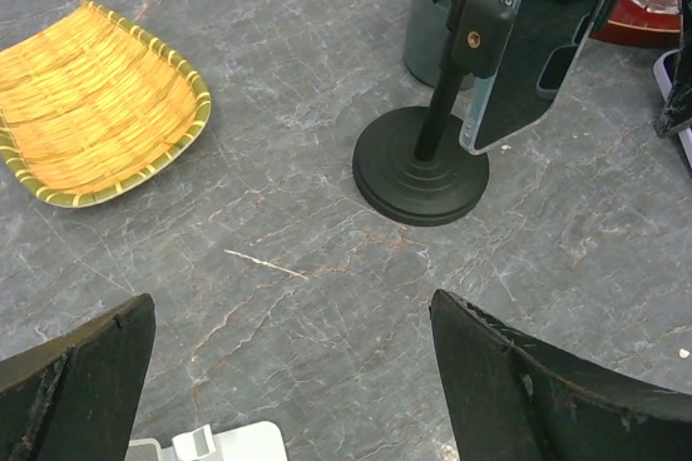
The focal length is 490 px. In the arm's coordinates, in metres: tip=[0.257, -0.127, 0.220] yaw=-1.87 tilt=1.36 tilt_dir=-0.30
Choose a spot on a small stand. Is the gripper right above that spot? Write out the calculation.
Small stand: at (414, 173)
Spot straight below the gripper: (301, 413)
Offset right in the picture ≈ 0.092 m
Offset up in the picture ≈ 0.177 m
Picture right, in the arm's axes = (cos(yaw), sin(yaw)) = (cos(-1.87), sin(-1.87)) = (-0.295, -0.956)
Picture up, in the arm's axes = (-sin(yaw), cos(yaw)) = (0.956, -0.295)
Move = offset right × picture right + offset up × picture up = 0.092 × (-0.295, -0.956) + 0.177 × (0.956, -0.295) = (0.142, -0.140) m
New position = tip + move = (0.257, -0.127) + (0.142, -0.140) = (0.399, -0.267) m
Distance to move = √(0.142² + (-0.140)²) = 0.199 m
Lined up (within 0.02 m)? 0.199 ≥ 0.02, so no
